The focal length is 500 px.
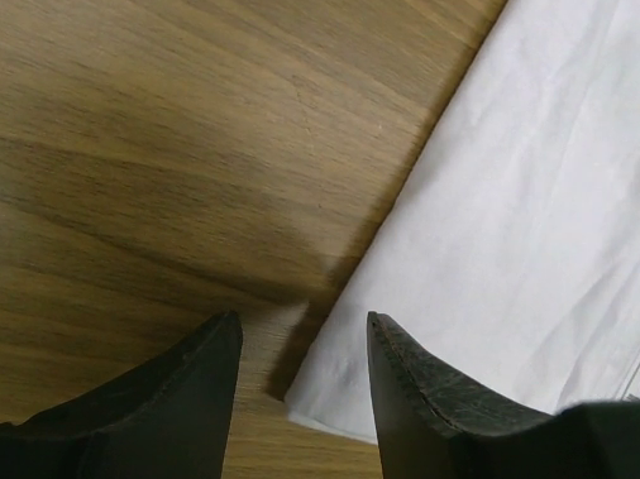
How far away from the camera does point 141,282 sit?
136 millimetres

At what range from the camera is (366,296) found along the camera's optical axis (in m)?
0.165

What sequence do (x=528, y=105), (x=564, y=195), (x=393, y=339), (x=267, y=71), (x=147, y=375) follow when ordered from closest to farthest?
(x=147, y=375) < (x=393, y=339) < (x=267, y=71) < (x=528, y=105) < (x=564, y=195)

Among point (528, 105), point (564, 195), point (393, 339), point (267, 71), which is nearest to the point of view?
point (393, 339)

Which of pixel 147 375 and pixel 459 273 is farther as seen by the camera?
pixel 459 273

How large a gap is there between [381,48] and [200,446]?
117mm

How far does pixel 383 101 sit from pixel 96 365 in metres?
0.113

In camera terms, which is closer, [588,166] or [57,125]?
[57,125]

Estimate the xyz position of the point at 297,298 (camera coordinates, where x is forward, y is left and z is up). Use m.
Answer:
(0.157, 0.007, -0.019)

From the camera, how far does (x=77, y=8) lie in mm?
114

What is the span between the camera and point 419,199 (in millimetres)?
164

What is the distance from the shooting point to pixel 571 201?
195 millimetres

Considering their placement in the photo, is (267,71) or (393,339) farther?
(267,71)

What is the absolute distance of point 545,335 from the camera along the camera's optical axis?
8.32 inches

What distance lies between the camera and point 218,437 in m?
0.118

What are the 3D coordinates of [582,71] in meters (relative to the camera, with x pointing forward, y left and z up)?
(0.178, -0.093, 0.060)

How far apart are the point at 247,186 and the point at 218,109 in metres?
0.022

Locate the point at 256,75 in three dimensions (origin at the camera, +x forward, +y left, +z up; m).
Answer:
(0.134, 0.017, 0.043)

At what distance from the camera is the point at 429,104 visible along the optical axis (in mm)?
158

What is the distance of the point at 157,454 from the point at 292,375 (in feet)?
0.301

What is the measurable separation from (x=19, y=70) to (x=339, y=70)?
0.080m

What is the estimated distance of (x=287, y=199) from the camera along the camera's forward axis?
147 mm

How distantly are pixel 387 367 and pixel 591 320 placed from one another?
16.3cm
